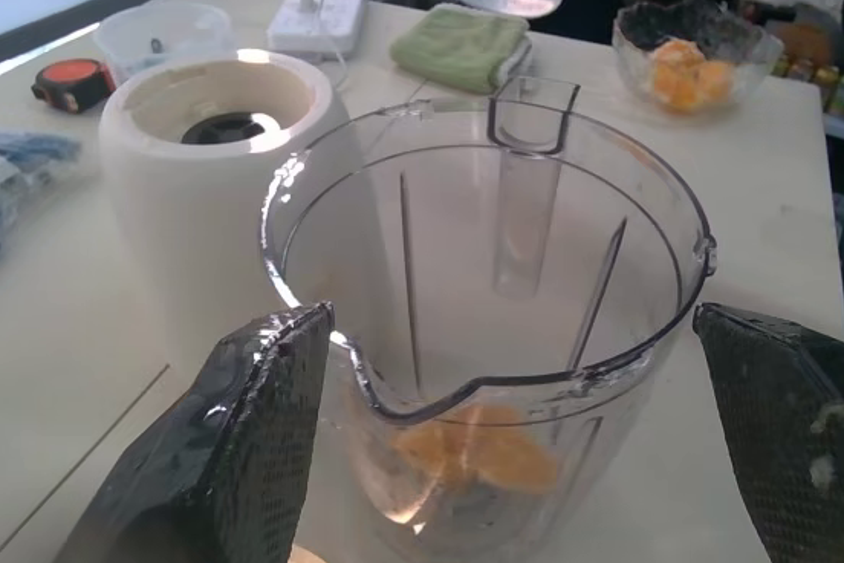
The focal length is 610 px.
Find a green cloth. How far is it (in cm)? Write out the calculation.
Position in the image: (453, 48)
Endpoints: (396, 41), (508, 57)
Span in the image = sqrt((508 - 396)^2 + (57 - 41)^2) = 113 px
True span ≈ 12.4 cm
Depth = focal length * true span / span in the image = 610 * 12.4 / 113 = 66.9 cm
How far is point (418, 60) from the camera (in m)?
0.63
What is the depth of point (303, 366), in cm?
8.6
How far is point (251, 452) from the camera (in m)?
0.07
